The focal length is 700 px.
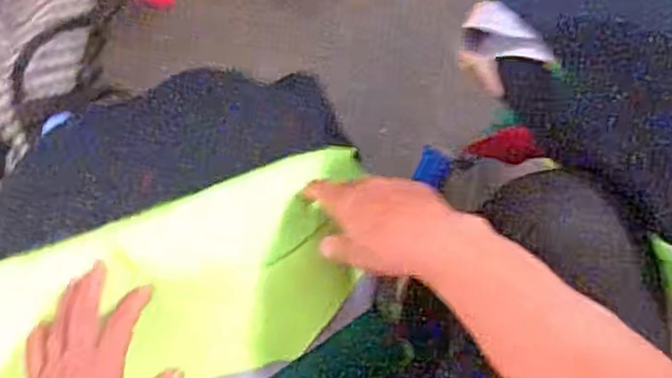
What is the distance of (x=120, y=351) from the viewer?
1.676ft

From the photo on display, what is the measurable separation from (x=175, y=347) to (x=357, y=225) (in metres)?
0.176

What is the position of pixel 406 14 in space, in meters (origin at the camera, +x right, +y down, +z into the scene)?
(0.120, -0.300, 1.189)

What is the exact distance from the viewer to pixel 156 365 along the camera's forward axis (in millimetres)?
530

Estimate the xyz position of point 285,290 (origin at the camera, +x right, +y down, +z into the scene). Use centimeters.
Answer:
(-4.1, 8.1, 56.8)

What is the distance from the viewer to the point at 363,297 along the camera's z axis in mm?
565

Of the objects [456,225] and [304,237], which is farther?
[304,237]

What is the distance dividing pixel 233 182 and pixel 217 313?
10.7cm

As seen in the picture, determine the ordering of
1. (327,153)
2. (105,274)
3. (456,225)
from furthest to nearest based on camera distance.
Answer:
1. (327,153)
2. (105,274)
3. (456,225)

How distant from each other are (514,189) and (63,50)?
0.618 metres

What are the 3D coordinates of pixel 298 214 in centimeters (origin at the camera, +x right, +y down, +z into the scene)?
(-3.2, 2.0, 57.7)

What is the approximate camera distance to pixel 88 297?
524mm

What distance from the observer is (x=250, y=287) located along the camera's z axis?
561 millimetres

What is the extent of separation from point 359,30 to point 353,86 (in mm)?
97

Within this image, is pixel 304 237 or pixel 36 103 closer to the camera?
pixel 304 237

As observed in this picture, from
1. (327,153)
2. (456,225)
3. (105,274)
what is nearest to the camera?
(456,225)

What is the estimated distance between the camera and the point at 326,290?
573 millimetres

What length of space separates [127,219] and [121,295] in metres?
0.067

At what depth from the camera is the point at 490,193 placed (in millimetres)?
593

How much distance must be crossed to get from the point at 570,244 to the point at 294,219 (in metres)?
0.221

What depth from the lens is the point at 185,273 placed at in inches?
21.60

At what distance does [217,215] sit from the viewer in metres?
0.566

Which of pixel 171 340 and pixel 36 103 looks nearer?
pixel 171 340
